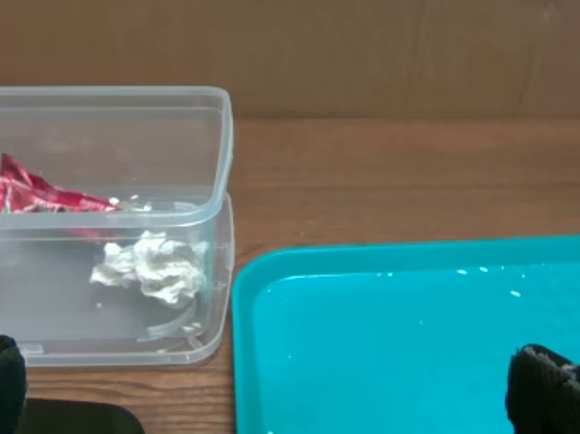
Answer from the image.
- tool tip to the teal tray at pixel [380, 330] along axis (centimeters): 17.9
- end effector lateral offset to the teal tray (centimeters): right: 7.1
